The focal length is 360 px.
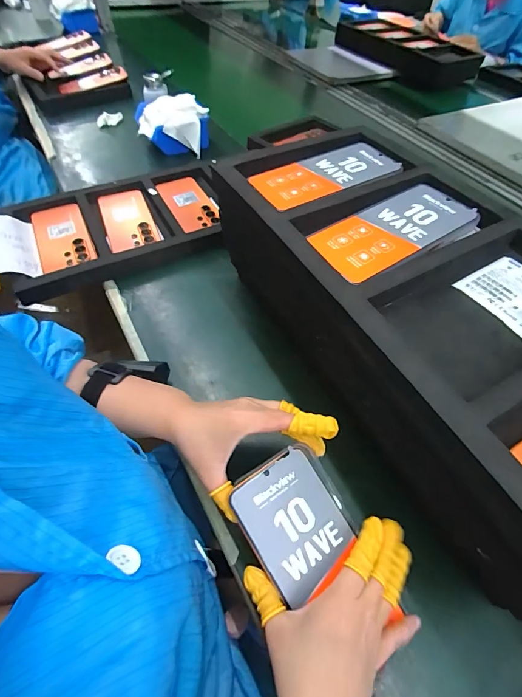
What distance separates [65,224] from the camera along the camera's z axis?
23.29 inches

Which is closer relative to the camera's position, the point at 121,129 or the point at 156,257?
the point at 156,257

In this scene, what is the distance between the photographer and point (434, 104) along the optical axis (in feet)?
3.333

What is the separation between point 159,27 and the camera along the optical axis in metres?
1.410

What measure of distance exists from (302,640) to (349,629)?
0.106 ft

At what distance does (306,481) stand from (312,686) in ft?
0.411

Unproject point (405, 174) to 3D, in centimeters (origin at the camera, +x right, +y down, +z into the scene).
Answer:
(16.0, -19.2, 38.1)

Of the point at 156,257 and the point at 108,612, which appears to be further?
the point at 156,257

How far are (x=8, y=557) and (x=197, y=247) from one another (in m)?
0.457

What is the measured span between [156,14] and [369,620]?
6.462 feet

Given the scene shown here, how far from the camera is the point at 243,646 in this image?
0.419 metres

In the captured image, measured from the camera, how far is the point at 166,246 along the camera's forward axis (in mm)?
553

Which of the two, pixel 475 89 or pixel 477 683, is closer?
pixel 477 683

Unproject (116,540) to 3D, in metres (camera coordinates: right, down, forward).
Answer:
(-0.087, 0.116, 0.227)

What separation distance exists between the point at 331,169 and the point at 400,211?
10.3 cm

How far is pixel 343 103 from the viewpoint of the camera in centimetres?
105.8

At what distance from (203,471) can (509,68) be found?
5.569 feet

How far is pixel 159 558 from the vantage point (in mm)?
237

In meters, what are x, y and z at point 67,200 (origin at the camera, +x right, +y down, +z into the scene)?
(-0.332, -0.259, 0.624)

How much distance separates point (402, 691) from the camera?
0.287m

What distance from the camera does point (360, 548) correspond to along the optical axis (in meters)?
0.280

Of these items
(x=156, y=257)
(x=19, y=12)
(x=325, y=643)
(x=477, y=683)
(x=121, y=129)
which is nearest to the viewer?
(x=325, y=643)

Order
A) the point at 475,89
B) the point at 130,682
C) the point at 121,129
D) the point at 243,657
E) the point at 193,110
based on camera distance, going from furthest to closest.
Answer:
the point at 475,89 → the point at 121,129 → the point at 193,110 → the point at 243,657 → the point at 130,682
